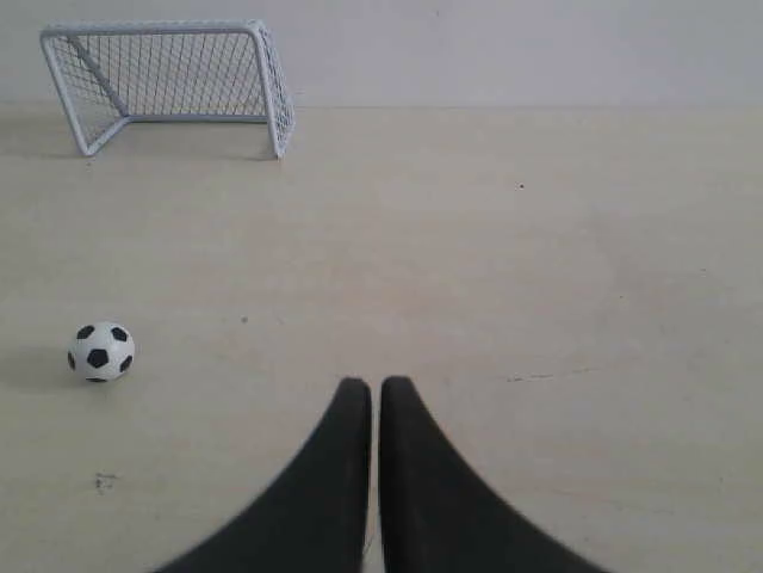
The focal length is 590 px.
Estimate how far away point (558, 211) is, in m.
0.484
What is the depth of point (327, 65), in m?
0.645
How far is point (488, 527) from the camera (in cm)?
6.9
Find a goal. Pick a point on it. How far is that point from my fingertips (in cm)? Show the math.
Where the fingertips would meet: pixel (377, 418), depth ≈ 12.0 cm
Goal: pixel (168, 84), depth ≈ 65.9 cm
Forward = object depth − fingertip depth = 65.9 − 12.0 = 53.9 cm
Right of the fingertips ≈ -23.5 cm
Down from the fingertips ≈ -23.0 cm
Total distance = √(forward² + right² + down²) = √(53.9² + (-23.5)² + (-23.0)²) = 63.1 cm
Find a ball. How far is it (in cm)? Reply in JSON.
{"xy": [101, 351], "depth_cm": 33.1}
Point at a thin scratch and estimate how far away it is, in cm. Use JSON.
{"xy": [544, 376], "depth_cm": 34.3}
